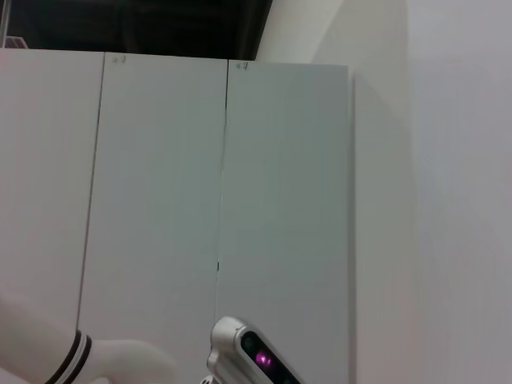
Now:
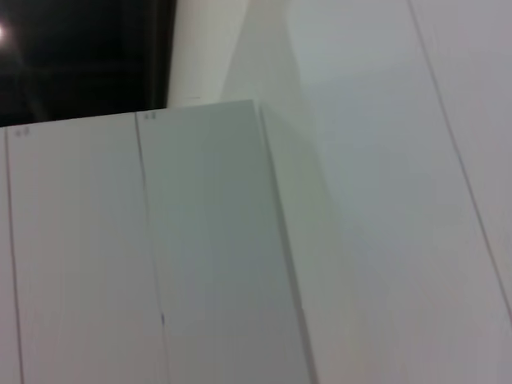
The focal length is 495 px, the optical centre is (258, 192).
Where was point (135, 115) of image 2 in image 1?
[228, 62]
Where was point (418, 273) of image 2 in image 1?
[496, 274]
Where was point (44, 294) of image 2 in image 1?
[114, 217]
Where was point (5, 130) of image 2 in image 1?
[103, 55]
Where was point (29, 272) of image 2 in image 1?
[104, 194]
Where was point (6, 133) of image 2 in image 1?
[104, 58]
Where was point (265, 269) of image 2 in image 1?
[325, 239]
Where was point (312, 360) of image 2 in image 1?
[354, 337]
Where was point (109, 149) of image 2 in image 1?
[197, 91]
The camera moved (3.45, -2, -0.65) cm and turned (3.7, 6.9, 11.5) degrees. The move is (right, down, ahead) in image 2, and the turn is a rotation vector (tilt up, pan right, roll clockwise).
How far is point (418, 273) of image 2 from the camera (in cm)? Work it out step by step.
Match in image 1: (496, 274)
Lens distortion: small
With the camera's turn undone = (496, 274) rotated by (-3.7, -6.9, -11.5) degrees = (442, 260)
Parallax in x = 442 - 418 = 24 px
Pixels from centre = 442 - 258 = 184 px
Depth = (focal length × move right - pixels from centre × move ahead) / parallax = (495 × 3.45 - 184 × (-0.65)) / 24 = (1707.75 - (-119.6)) / 24 = 1827.35 / 24 = 76.1 cm
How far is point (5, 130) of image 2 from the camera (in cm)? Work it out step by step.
Match in image 1: (103, 55)
Lens distortion: small
With the camera's turn undone = (103, 55) rotated by (-3.7, -6.9, -11.5) degrees = (15, 123)
Parallax in x = 15 - 5 = 10 px
Pixels from centre = 15 - 258 = -243 px
Depth = (focal length × move right - pixels from centre × move ahead) / parallax = (495 × 3.45 - (-243) × (-0.65)) / 10 = (1707.75 - 157.95) / 10 = 1549.8 / 10 = 155.0 cm
